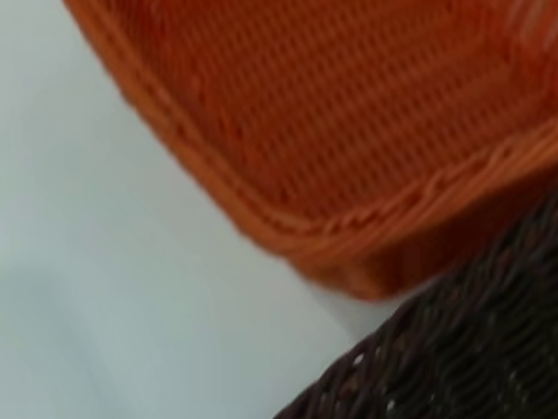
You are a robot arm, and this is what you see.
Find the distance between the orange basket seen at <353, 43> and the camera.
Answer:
482 mm
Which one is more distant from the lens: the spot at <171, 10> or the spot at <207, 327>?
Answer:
the spot at <171, 10>
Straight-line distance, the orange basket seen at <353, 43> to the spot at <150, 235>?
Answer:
134 mm
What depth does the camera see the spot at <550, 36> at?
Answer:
443 mm
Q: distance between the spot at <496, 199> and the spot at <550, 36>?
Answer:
121 mm
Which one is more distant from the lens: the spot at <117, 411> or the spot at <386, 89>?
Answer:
the spot at <386, 89>
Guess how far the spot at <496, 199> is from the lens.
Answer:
352 mm
